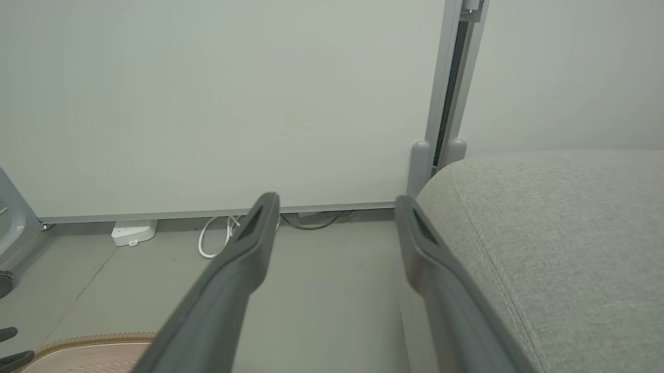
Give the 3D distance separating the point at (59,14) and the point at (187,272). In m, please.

0.525 metres

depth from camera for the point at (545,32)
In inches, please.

19.5 inches

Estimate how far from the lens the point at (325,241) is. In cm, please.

72.3 centimetres

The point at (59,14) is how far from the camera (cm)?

46.2 centimetres

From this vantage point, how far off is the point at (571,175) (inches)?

11.4 inches

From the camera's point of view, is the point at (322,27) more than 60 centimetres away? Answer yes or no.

no

